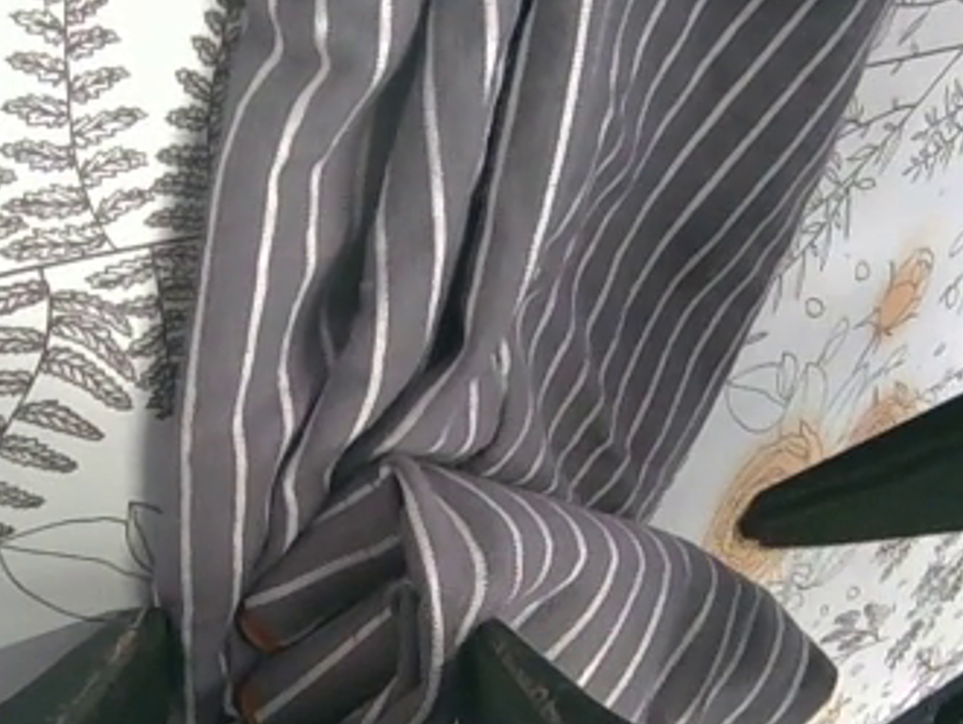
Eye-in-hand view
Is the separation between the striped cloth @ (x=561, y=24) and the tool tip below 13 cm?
yes
